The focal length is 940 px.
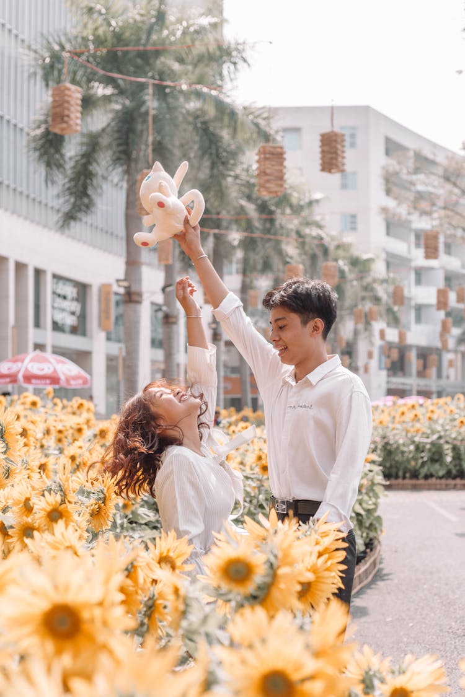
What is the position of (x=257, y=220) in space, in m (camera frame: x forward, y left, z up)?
(31.27, -0.84, 4.25)

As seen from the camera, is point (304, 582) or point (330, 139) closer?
point (304, 582)

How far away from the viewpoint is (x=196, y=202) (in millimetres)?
3510

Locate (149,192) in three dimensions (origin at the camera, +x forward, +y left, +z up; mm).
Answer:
(3465, 308, 576)

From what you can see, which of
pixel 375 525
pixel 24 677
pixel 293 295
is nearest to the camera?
pixel 24 677

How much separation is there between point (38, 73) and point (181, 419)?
20.7 metres

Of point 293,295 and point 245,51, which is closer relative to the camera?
point 293,295

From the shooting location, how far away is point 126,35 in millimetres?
20594

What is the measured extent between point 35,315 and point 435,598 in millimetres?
31998

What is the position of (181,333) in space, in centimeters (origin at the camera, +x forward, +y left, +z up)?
(5338, 287, 85)

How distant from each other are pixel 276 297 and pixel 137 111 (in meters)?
18.4

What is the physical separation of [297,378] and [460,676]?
2431 mm

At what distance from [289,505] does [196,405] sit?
49 cm

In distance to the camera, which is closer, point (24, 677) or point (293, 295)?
point (24, 677)

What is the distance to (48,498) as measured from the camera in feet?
7.79

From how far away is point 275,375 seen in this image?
3.60m

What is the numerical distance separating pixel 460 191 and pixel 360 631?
2434 centimetres

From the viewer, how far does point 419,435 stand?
15852mm

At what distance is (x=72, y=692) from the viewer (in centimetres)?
106

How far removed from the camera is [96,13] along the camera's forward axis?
2120 centimetres

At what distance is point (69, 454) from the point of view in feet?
17.2

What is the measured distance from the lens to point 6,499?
2.56 metres

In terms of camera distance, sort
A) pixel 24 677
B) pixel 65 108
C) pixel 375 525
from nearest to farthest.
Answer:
pixel 24 677 < pixel 375 525 < pixel 65 108
